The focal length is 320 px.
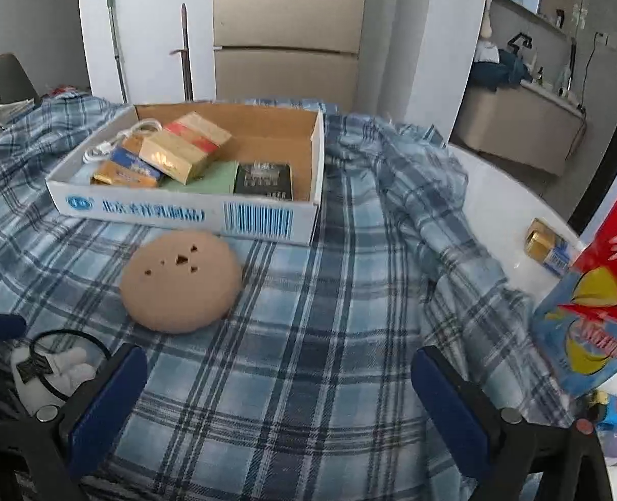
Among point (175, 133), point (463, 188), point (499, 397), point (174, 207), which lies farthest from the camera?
point (463, 188)

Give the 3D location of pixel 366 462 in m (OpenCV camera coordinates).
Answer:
(0.033, 0.109, 0.134)

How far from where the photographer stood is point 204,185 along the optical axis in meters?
0.263

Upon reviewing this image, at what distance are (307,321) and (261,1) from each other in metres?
1.089

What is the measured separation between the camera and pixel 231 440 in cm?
13.5

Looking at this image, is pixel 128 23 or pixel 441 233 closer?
pixel 441 233

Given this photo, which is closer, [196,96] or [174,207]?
[174,207]

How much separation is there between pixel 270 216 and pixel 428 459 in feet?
0.604

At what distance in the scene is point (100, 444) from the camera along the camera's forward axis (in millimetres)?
61

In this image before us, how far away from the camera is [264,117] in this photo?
13.43 inches

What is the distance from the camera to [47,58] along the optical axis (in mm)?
1779

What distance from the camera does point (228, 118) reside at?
342 mm

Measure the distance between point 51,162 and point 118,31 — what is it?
60.02 inches

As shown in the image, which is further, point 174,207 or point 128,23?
point 128,23

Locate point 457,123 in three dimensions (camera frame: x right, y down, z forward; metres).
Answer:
(0.729, -0.604, 1.304)

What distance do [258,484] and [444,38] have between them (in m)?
1.372

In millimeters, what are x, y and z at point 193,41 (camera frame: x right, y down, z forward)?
(-556, -1081, 1267)

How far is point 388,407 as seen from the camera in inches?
6.19

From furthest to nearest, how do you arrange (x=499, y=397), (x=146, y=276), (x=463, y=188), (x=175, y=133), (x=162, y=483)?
(x=463, y=188) → (x=175, y=133) → (x=146, y=276) → (x=499, y=397) → (x=162, y=483)

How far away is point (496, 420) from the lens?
0.209 ft

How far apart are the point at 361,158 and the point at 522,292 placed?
0.211 metres

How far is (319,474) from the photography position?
5.03 inches

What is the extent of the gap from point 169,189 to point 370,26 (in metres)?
1.556
